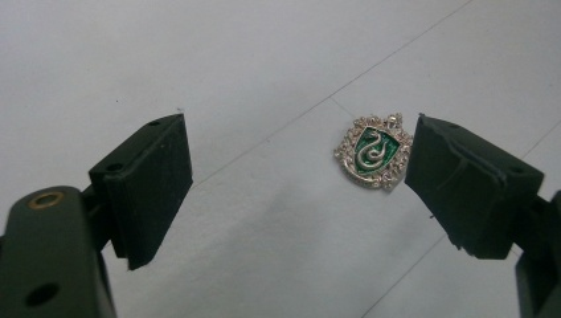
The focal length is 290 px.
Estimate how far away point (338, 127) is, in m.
0.161
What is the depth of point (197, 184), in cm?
14.9
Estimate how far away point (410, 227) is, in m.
0.131
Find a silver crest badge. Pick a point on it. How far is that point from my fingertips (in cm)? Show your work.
Where the fingertips would meet: at (293, 146), depth ~ 10.8 cm
Silver crest badge: at (372, 151), depth ~ 14.0 cm
Forward = object depth - fingertip depth = 14.0 - 10.8 = 3.2 cm
Right of the fingertips ~ 4.0 cm
Down from the fingertips ~ 0.1 cm
Straight-line distance = sqrt(forward**2 + right**2 + down**2) = sqrt(3.2**2 + 4.0**2 + 0.1**2) = 5.1 cm
